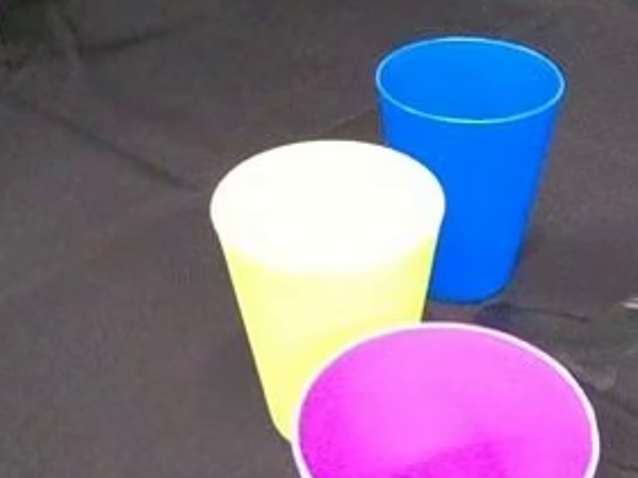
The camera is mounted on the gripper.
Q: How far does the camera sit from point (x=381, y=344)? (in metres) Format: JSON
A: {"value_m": 0.208}
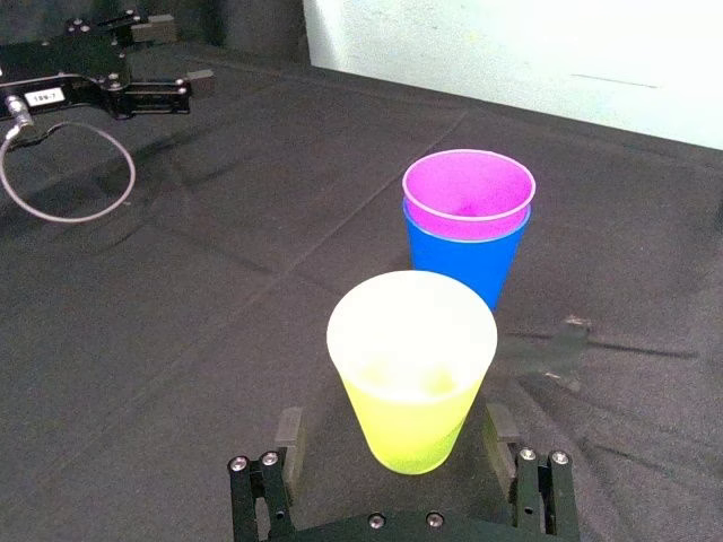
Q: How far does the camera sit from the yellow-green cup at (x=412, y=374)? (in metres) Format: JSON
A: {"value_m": 0.212}
